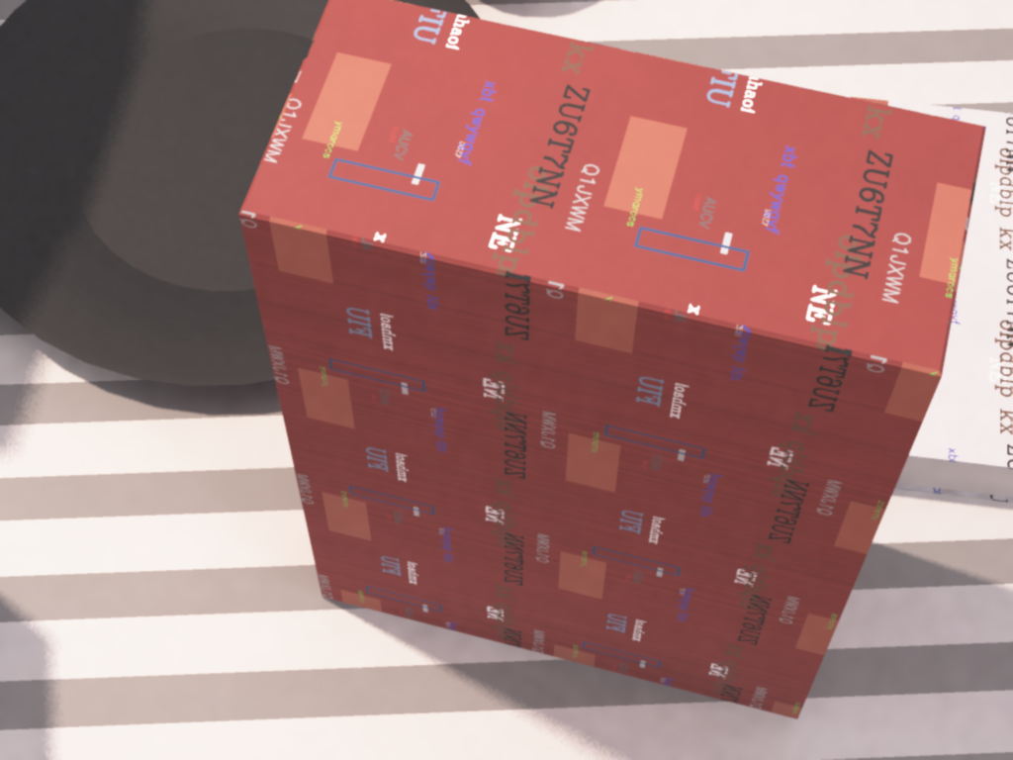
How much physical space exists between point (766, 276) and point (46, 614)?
0.28 metres

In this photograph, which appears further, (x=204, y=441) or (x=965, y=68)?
(x=965, y=68)

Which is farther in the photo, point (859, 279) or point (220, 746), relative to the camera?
point (220, 746)

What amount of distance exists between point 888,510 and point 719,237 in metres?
0.23

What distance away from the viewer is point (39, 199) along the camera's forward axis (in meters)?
0.63

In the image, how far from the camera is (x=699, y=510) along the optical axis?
0.45 metres

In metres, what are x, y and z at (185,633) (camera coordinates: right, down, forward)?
(-0.099, 0.078, 0.559)

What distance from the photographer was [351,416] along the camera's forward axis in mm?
453

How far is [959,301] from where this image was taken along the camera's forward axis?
1.944 ft

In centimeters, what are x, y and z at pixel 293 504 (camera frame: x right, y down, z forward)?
(-6.8, 4.0, 58.1)

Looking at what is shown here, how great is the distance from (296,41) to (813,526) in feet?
1.05

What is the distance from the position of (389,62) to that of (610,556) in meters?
0.15

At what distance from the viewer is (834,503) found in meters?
0.42

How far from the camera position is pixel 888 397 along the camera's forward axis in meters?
0.38

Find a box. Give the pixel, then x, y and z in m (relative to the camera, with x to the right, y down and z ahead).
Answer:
[599, 338], at (0.020, -0.009, 0.390)

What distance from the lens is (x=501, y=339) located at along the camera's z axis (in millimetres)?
401

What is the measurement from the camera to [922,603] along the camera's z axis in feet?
1.85

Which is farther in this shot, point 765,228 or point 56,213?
point 56,213
